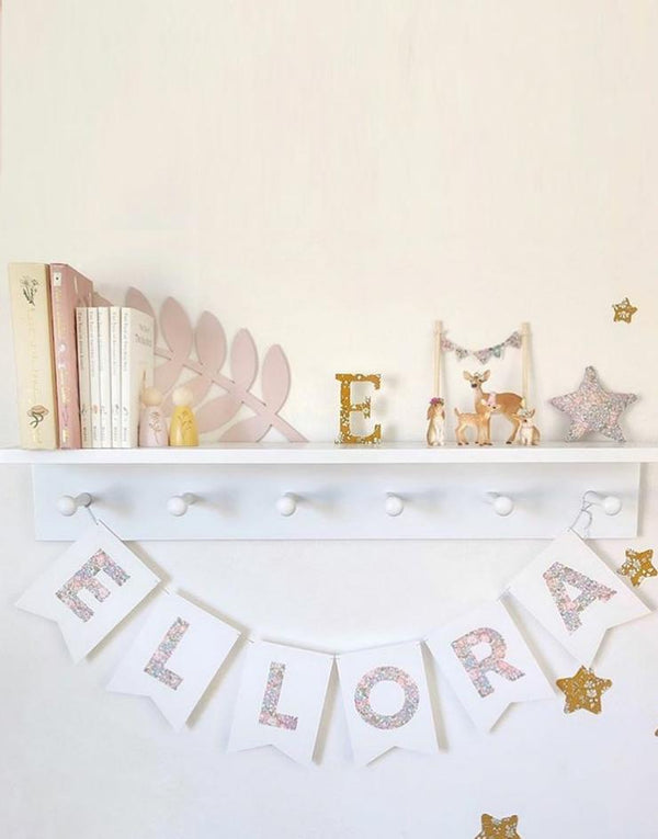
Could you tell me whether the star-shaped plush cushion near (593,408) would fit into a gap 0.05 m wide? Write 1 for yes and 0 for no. 0
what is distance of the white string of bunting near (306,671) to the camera 109.8 cm
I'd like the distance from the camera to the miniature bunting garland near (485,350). 110.3 cm
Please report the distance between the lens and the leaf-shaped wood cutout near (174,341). 108.8 cm
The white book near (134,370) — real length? 13.5 cm
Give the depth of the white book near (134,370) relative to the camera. 100.0 cm
